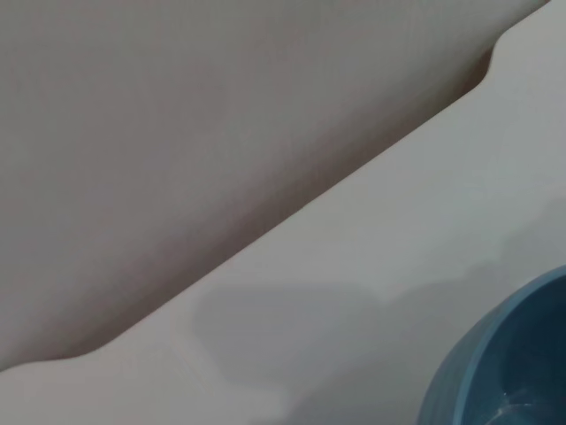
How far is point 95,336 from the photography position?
34.5cm

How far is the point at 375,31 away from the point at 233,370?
0.212m

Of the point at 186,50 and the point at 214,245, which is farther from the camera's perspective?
the point at 214,245

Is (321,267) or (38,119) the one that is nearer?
(38,119)

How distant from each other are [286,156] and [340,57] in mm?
70

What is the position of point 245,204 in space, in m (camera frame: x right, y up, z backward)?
(-0.021, 0.007, -0.353)

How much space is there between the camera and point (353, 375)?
28.7 centimetres

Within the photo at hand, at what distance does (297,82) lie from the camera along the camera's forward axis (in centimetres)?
30.7

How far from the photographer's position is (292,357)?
0.296 m

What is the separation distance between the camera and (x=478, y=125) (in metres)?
0.368

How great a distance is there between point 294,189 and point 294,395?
0.147 metres

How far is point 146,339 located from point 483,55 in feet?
1.076

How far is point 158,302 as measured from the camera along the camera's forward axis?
363 mm

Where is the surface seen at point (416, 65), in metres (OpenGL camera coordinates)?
(0.096, 0.104, -0.375)

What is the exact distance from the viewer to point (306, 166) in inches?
14.57

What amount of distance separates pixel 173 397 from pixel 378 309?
122mm

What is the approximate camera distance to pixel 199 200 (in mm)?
320

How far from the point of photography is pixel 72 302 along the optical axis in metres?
0.309

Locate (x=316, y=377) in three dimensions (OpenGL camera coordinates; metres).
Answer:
(0.021, -0.087, -0.289)

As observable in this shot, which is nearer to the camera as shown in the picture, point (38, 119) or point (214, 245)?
point (38, 119)

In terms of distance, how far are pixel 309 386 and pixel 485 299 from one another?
109 mm
